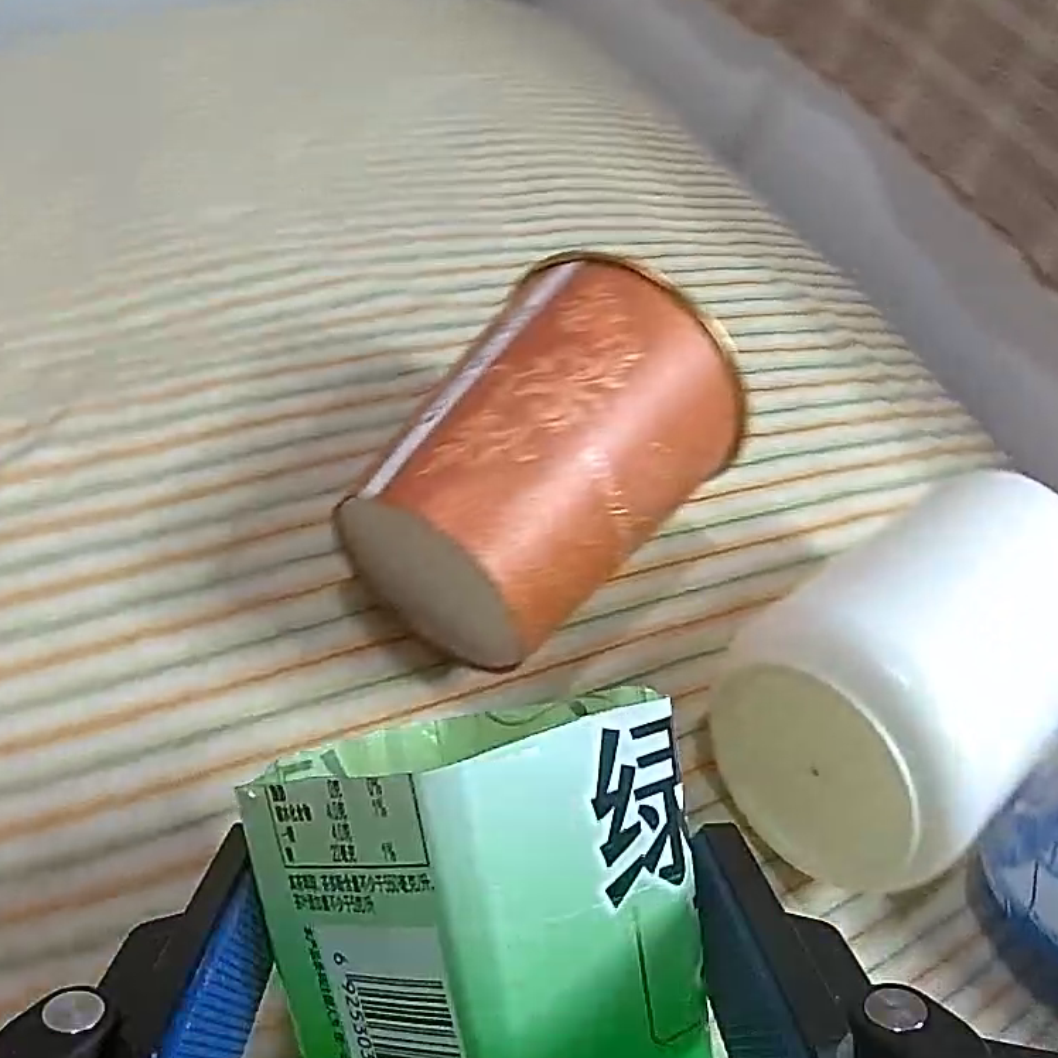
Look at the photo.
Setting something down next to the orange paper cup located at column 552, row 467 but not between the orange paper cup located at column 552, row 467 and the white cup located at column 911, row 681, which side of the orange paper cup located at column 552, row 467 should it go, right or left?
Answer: left
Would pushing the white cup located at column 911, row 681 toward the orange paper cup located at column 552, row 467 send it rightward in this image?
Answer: no
